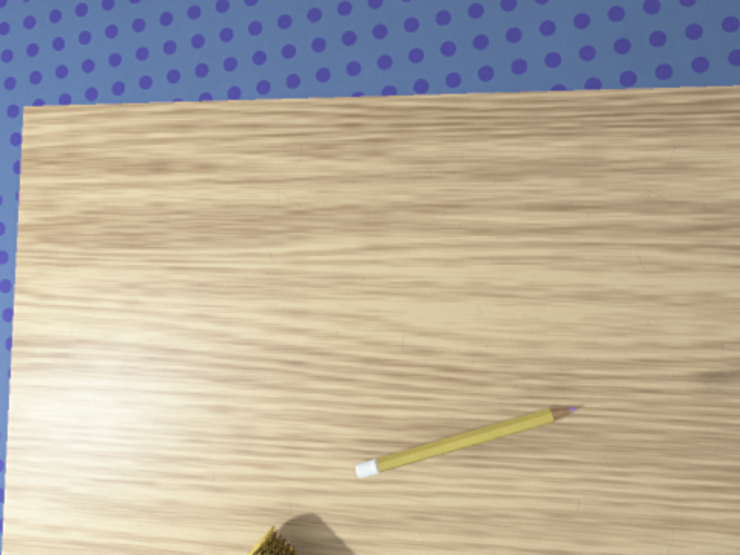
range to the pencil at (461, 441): 26.6 cm.
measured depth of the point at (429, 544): 27.4 cm.
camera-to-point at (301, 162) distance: 29.2 cm.
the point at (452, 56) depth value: 28.2 cm.
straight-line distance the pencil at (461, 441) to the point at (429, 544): 6.1 cm.
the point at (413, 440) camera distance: 27.7 cm.
